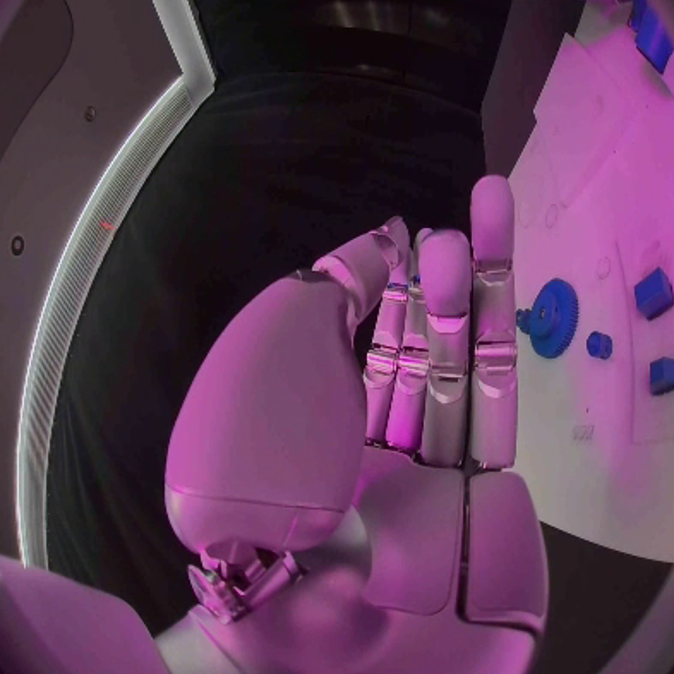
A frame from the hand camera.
> Camera distance of the spot at <403, 194>?
Roughly 67cm.
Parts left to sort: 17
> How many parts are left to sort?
17 parts
> Give the depth of the spot at <285, 98> relative to the camera.
Roughly 92cm.
> Report the depth value at the spot at <493, 98>.
Roughly 35cm.
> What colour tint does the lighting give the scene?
A pink-purple tint
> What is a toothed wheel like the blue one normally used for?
It is used to pass turning motion to another toothed part.
> How much distance separates the camera from the spot at pixel <551, 314>?
Roughly 15cm.
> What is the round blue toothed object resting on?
It is resting on a pale, flat work surface.
